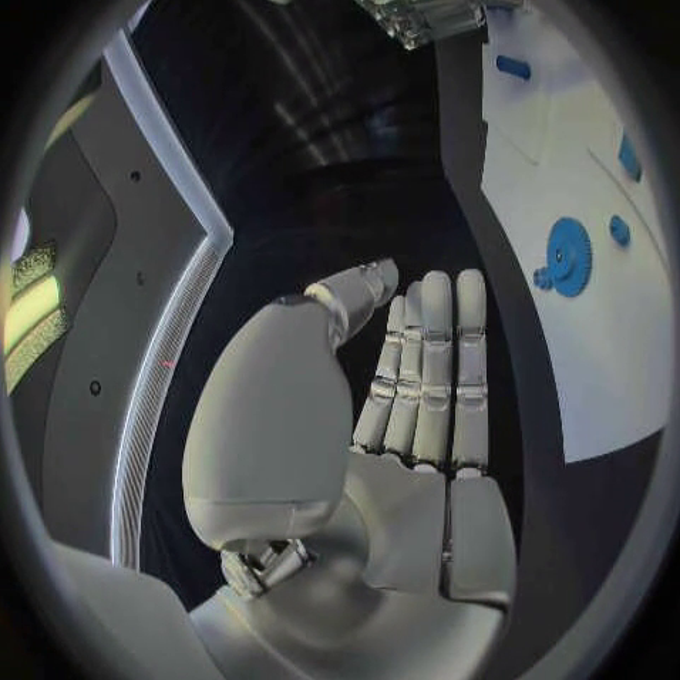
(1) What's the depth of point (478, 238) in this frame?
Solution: 35.2cm.
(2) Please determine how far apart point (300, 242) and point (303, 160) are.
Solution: 40.9cm.
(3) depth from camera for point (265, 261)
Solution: 101.9cm.
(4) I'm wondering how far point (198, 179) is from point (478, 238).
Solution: 197.9cm.
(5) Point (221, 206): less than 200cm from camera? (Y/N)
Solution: Y.
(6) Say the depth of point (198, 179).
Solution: 118.3cm.
